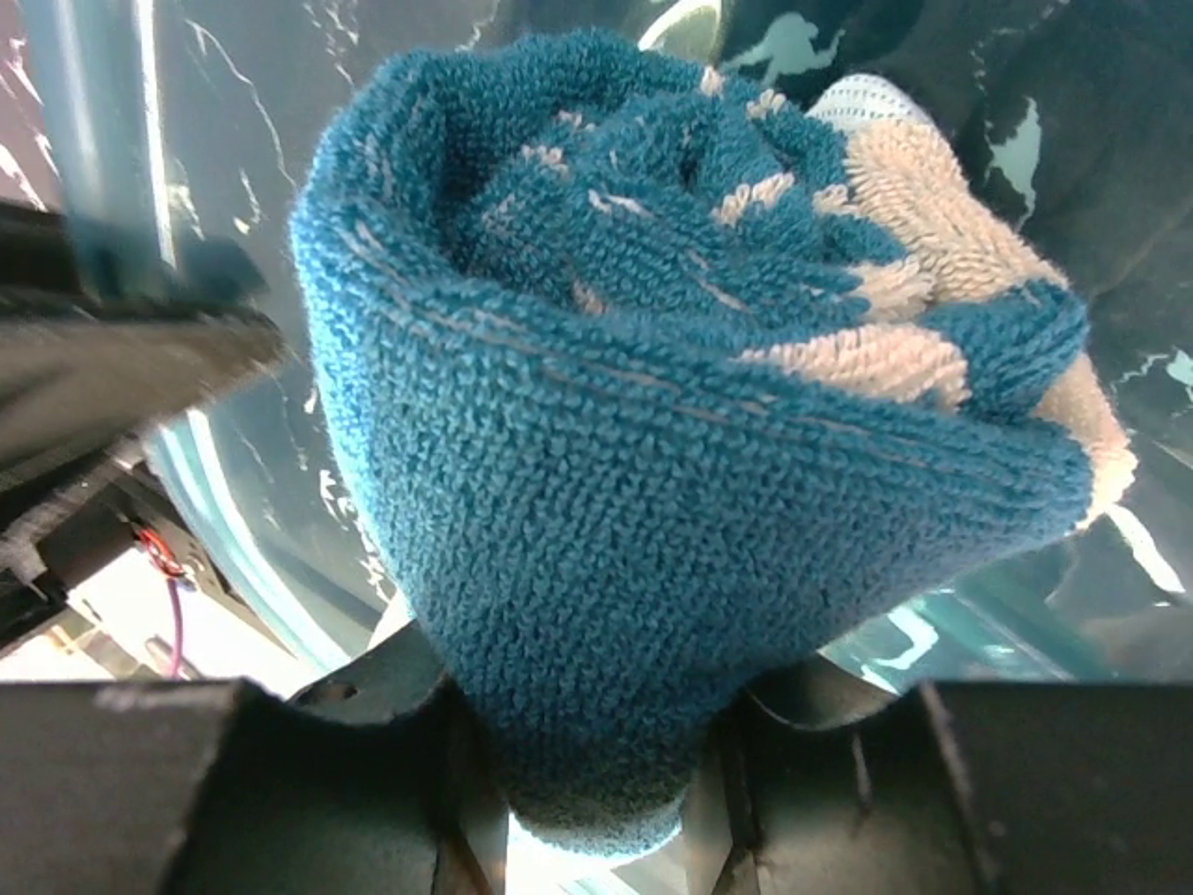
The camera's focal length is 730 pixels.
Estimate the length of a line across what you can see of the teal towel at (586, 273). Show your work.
Physical size ≈ 7.8 cm
Opposite edges: (421, 53), (851, 628)
Size in the image = √((851 − 421)² + (628 − 53)²) = 718 px
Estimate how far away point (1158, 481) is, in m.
0.13
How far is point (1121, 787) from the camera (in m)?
0.03
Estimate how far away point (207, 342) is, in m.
0.13
